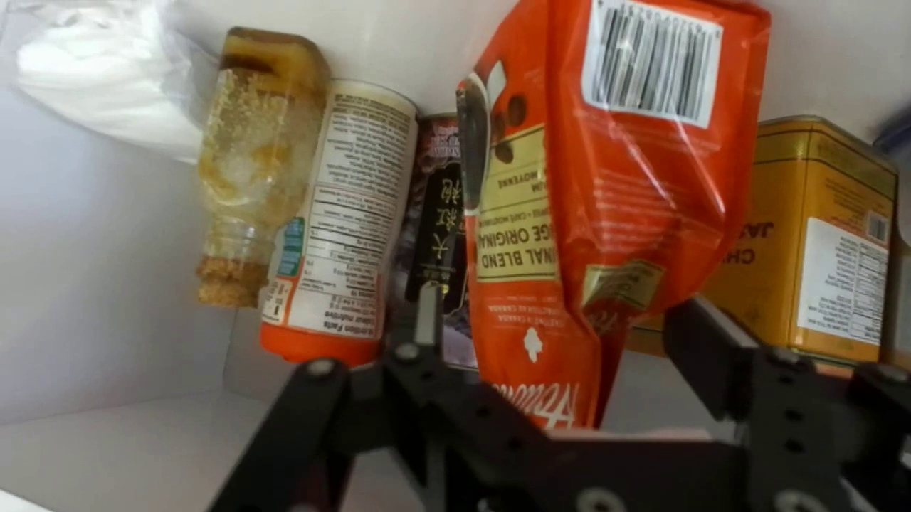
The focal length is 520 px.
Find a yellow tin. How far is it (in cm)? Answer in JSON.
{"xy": [833, 242], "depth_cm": 21.8}
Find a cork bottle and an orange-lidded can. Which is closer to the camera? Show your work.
Cork bottle: at (256, 150), depth ≈ 22.3 cm
Orange-lidded can: at (341, 214), depth ≈ 25.7 cm
Depths: 22.3 < 25.7
Closer to the camera: cork bottle
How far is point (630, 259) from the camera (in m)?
0.15
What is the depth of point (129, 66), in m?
0.22
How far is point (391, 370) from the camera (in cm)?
11.5
